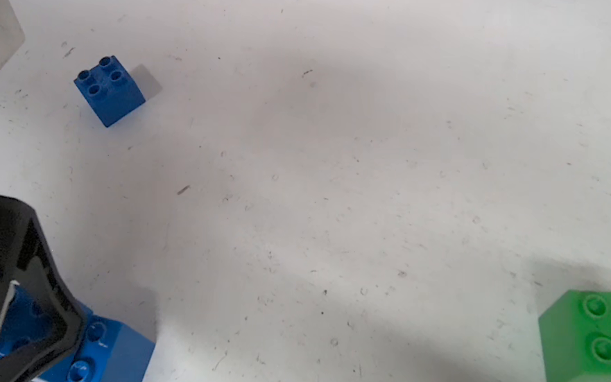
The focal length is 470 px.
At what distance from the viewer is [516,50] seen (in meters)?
0.31

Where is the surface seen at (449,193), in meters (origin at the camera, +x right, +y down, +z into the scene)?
(0.081, 0.002, 0.264)

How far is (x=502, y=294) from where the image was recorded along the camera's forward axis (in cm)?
23.3

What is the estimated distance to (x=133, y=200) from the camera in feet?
0.94

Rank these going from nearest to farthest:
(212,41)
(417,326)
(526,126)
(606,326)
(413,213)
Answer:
1. (606,326)
2. (417,326)
3. (413,213)
4. (526,126)
5. (212,41)

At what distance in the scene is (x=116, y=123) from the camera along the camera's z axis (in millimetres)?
317

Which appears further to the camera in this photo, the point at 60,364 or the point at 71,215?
the point at 71,215

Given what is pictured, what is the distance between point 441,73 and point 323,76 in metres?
0.08

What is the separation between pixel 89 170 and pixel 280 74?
13.8cm

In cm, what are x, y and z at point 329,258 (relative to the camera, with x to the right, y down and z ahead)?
(1.3, 3.5, 25.3)

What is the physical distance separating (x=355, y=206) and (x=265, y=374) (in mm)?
98

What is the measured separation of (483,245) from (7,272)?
21.3 centimetres

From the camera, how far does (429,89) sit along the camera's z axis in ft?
0.99

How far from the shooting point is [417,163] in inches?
10.85

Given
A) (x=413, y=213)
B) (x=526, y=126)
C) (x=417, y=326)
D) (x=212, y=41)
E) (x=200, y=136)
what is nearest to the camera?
(x=417, y=326)

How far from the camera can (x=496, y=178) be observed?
0.870 ft

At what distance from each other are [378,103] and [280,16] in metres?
0.11

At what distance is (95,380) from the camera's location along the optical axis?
7.62 inches

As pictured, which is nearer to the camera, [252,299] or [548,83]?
[252,299]

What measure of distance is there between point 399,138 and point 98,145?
0.640 feet

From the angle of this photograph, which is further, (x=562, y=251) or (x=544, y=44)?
(x=544, y=44)

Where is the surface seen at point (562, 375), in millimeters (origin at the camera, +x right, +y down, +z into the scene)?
(109, 74, 196)

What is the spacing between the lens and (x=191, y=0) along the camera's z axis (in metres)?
0.37
